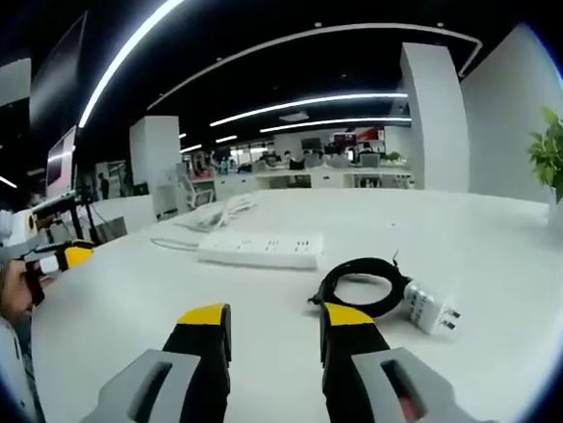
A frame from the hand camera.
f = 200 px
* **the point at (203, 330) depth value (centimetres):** 7
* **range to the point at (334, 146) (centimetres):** 472
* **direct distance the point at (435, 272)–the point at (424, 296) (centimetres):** 11
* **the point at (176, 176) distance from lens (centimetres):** 340
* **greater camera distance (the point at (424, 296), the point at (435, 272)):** point at (435, 272)
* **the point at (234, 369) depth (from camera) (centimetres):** 12
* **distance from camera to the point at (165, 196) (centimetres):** 385
